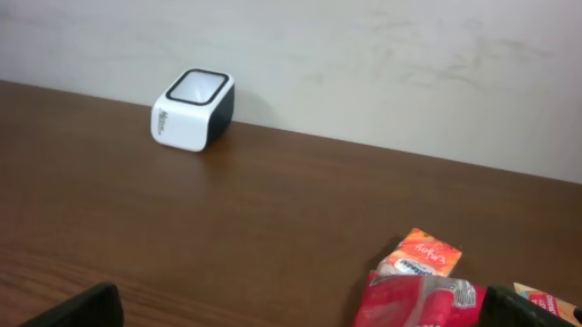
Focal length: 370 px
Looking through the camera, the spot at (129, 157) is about 0.516 meters away.
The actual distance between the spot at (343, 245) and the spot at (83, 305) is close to 0.332 meters.
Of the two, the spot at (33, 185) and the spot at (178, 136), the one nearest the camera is the spot at (33, 185).
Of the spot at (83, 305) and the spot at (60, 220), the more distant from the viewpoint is the spot at (60, 220).
